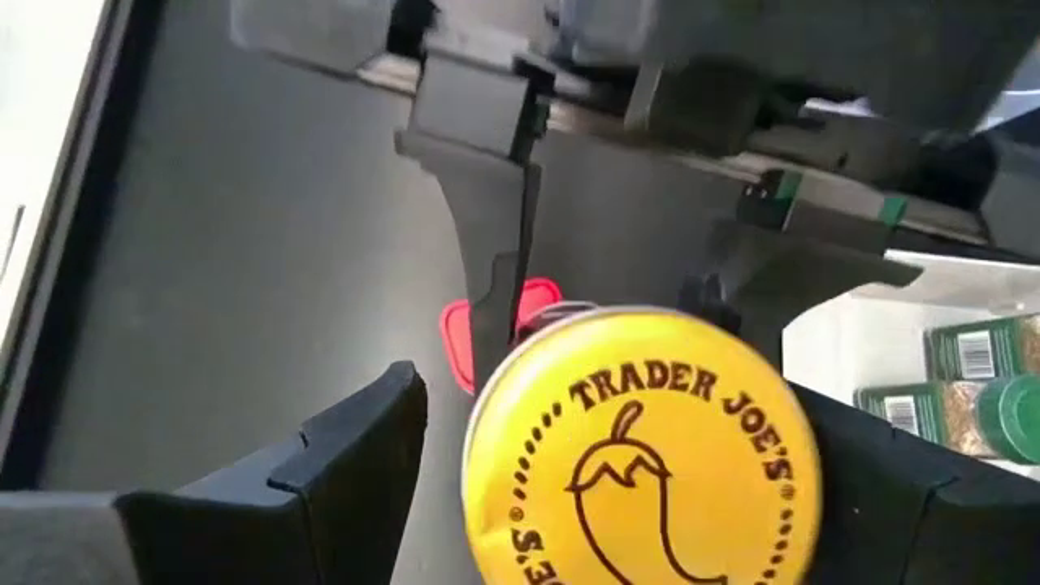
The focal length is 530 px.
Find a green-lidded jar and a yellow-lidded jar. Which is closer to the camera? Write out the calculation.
Green-lidded jar: at (977, 416), depth ≈ 26.9 cm
Yellow-lidded jar: at (641, 462), depth ≈ 6.9 cm
Depths: 6.9 < 26.9
Answer: yellow-lidded jar
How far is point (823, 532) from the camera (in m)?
0.074
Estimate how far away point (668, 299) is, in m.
0.372
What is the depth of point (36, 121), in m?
0.346
